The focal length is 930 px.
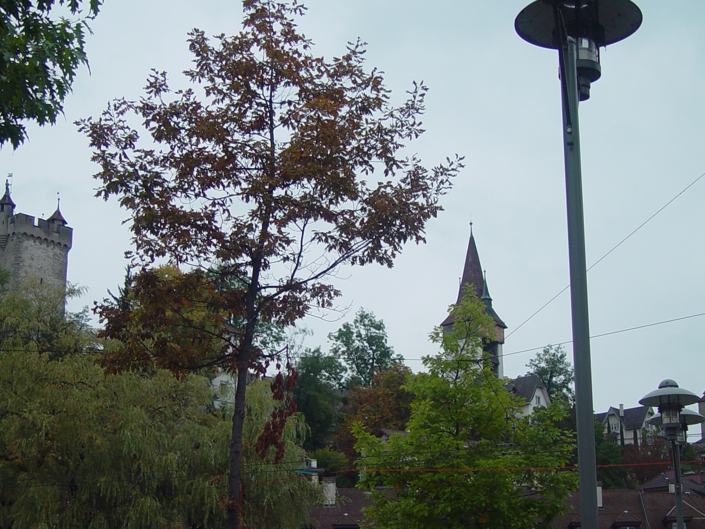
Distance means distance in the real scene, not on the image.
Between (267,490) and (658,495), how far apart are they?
36.6 m

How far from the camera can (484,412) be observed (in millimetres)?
25106

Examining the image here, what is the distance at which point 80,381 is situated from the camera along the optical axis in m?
24.9

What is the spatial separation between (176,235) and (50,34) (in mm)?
4062

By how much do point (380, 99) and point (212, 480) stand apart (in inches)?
536

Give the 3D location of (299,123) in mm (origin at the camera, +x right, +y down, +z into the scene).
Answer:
(-689, -1812, 12157)

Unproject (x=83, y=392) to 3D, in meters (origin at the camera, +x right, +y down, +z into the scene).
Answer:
(-7.13, 3.39, 24.47)

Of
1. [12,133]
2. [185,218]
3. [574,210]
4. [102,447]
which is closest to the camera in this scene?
[574,210]

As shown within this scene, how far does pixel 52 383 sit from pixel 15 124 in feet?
59.7

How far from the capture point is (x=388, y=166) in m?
12.6

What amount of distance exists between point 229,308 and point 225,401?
1879cm

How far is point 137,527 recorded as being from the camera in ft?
74.0

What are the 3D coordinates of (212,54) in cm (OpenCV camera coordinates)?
(-185, -276, 1240)

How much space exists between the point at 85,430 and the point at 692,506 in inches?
1579

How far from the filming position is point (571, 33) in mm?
7022

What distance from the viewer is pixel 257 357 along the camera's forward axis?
11.5m

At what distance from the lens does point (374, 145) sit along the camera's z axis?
1246cm

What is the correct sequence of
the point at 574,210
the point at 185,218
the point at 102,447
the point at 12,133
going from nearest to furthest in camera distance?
the point at 574,210 → the point at 12,133 → the point at 185,218 → the point at 102,447

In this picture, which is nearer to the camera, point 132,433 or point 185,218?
point 185,218

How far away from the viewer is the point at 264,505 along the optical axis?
957 inches

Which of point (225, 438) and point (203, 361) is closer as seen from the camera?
point (203, 361)

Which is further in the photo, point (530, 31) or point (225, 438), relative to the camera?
point (225, 438)

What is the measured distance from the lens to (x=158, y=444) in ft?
78.8
